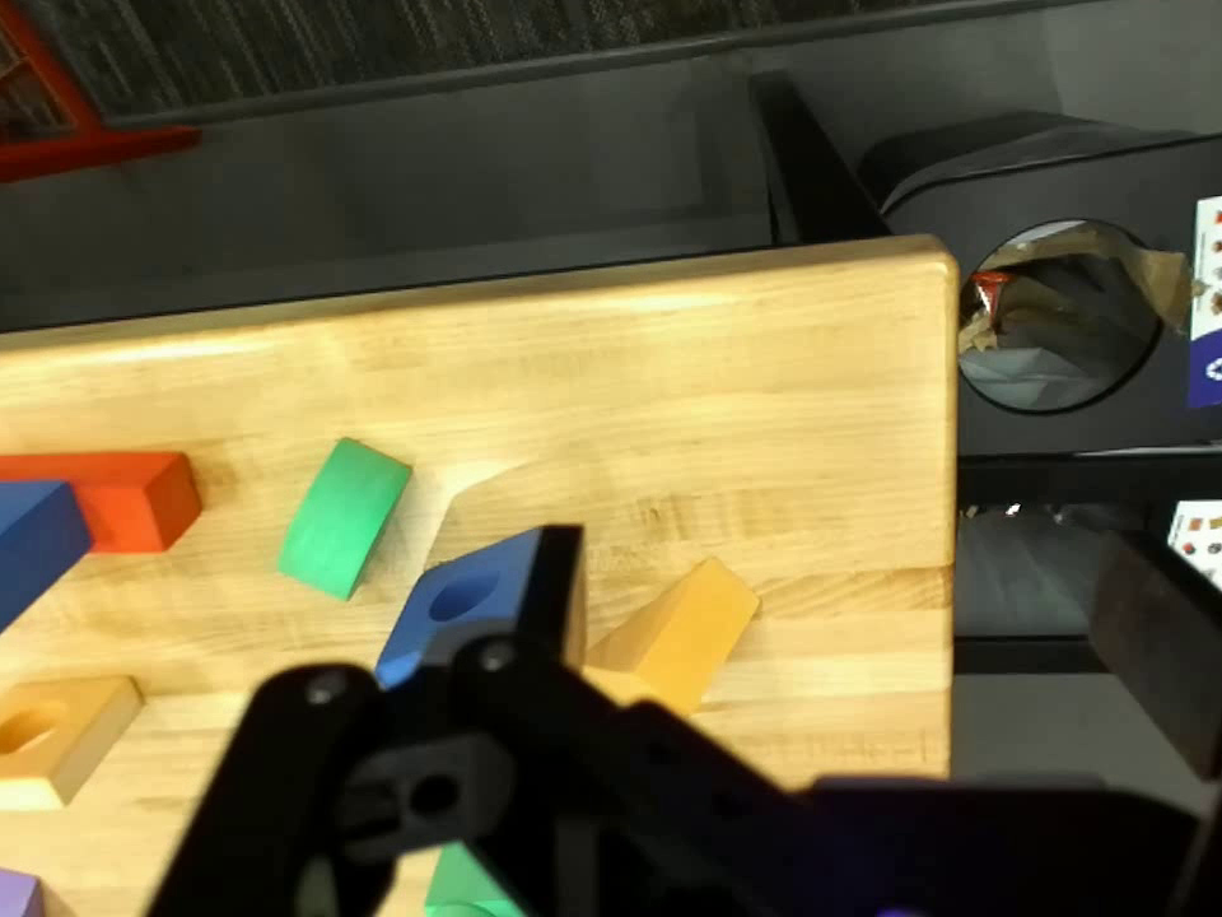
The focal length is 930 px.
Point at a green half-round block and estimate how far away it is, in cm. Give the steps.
Pixel: (345, 516)
Edge pixels: (307, 584), (376, 449)
Span in pixels = √((376 - 307)² + (584 - 449)²) = 152 px
Actual span ≈ 7.1 cm
Depth = focal length · actual span / span in pixels = 930 · 7.1 / 152 = 43.4 cm
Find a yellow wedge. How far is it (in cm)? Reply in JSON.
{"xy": [696, 637], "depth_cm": 45.6}
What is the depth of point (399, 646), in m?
0.427
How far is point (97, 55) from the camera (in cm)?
131.5
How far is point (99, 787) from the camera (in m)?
0.578
